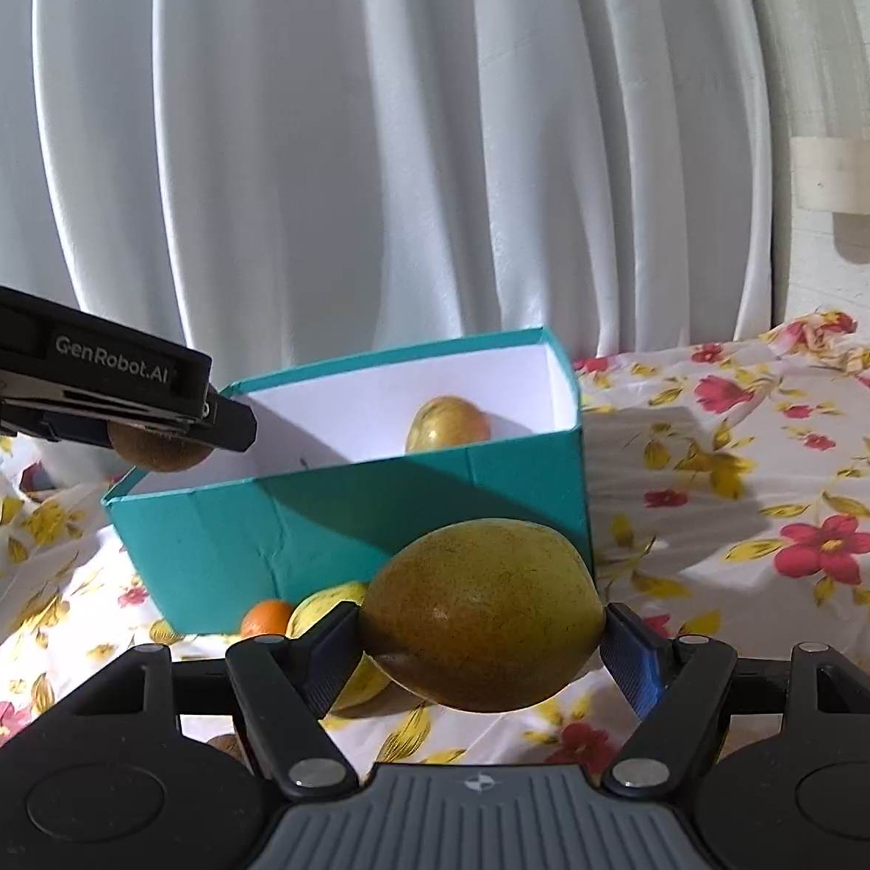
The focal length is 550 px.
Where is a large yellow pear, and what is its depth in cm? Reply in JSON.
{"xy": [486, 615], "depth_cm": 11.1}
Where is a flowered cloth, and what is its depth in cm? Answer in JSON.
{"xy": [785, 488], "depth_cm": 36.2}
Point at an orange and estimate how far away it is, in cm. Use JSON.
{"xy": [270, 615], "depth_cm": 27.9}
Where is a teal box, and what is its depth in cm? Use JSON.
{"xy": [326, 495], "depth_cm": 26.4}
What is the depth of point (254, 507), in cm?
26.9
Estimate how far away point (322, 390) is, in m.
0.46
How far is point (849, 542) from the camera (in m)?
0.30
